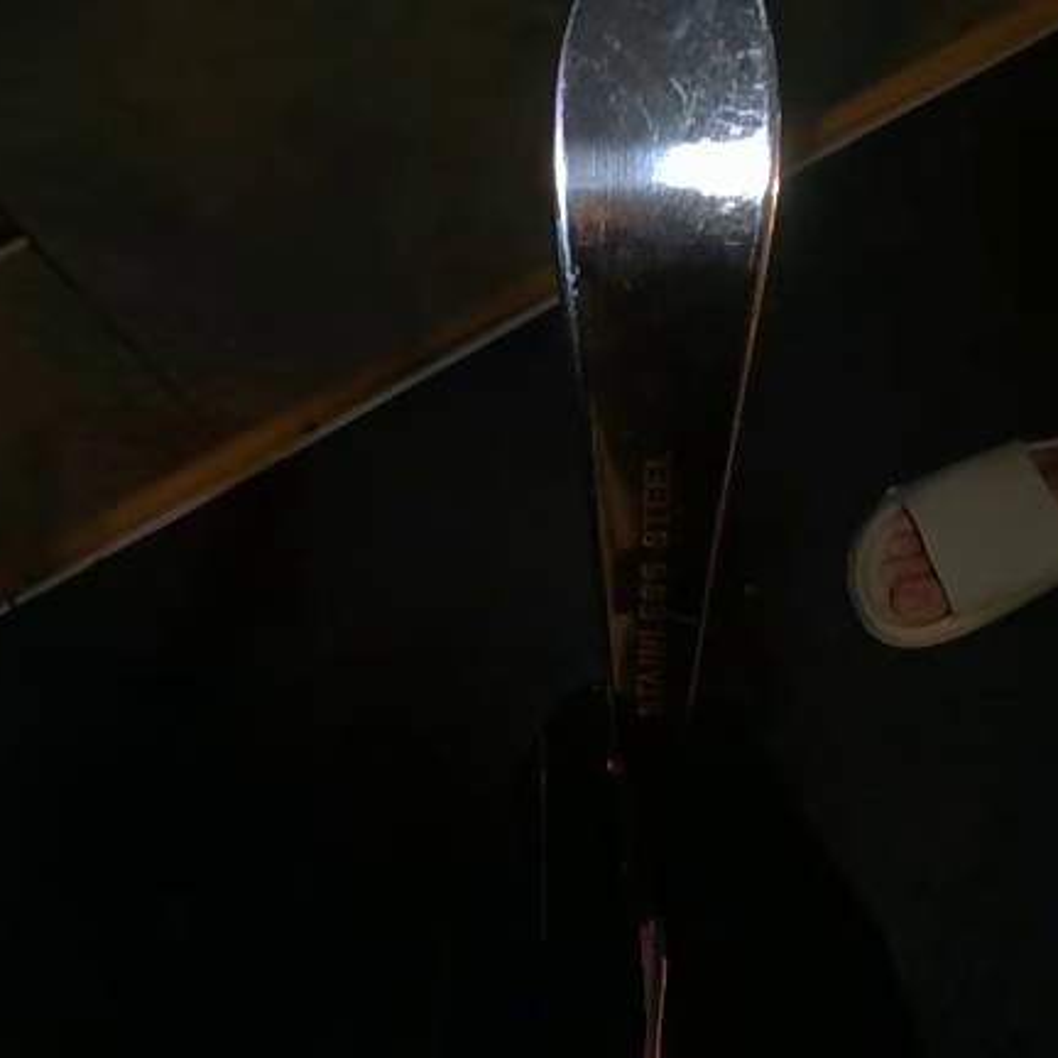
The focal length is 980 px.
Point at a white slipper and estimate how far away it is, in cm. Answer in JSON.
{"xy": [997, 532], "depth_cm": 65.7}
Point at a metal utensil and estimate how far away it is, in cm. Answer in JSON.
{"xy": [664, 121], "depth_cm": 7.3}
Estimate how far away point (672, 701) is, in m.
0.089
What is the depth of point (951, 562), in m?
0.657
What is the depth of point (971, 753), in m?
0.665
